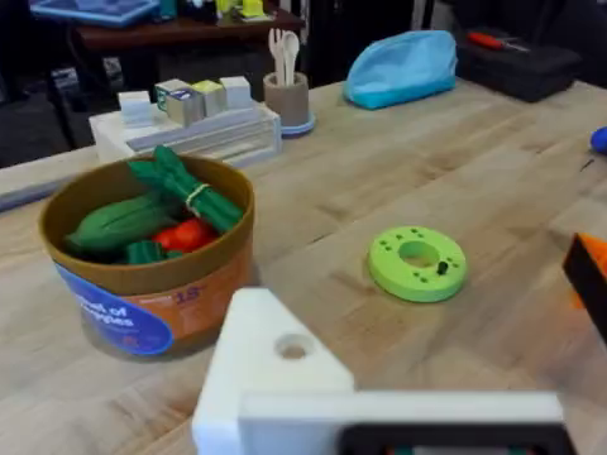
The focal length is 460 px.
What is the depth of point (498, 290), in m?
0.420
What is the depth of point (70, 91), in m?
2.638
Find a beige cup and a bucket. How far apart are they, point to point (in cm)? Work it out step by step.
Beige cup: at (285, 96), depth ~ 59.5 cm
Bucket: at (153, 305), depth ~ 29.1 cm
Difference in the image plane ~ 22.5 cm
Depth difference = 59.5 - 29.1 = 30.4 cm
Total distance = sqrt(difference in the image plane**2 + depth difference**2) = sqrt(22.5**2 + 30.4**2) = 37.8 cm
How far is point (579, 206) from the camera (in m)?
0.544
